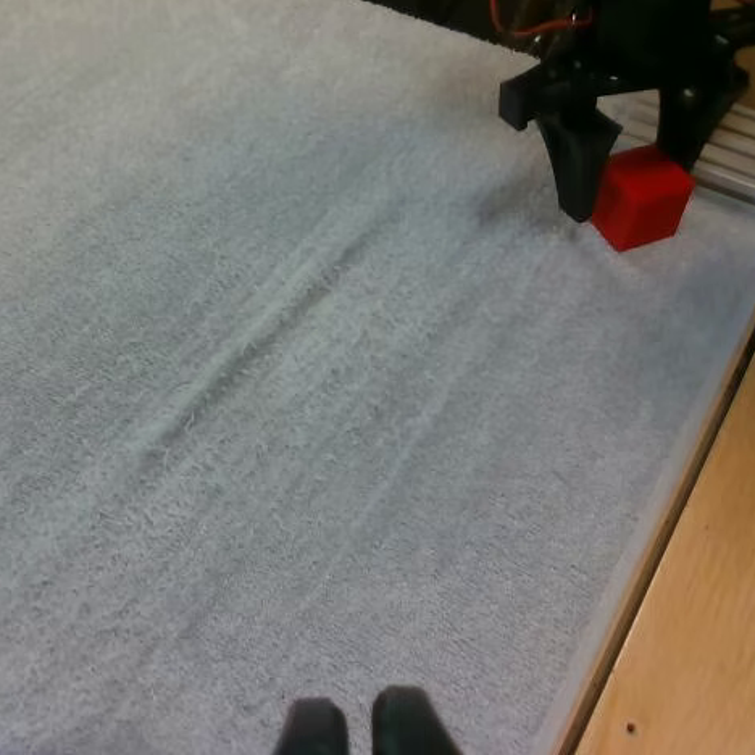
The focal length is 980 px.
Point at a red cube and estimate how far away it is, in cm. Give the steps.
Location: (646, 189)
Endpoints: (600, 184), (681, 216)
Span in pixels = √((681 - 600)² + (216 - 184)²) = 87 px
True span ≈ 4.5 cm
Distance from the camera = focal length × true span / span in pixels = 980 × 4.5 / 87 = 50.7 cm
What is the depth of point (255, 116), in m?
0.564
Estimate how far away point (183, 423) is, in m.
0.443
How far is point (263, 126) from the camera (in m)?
0.558
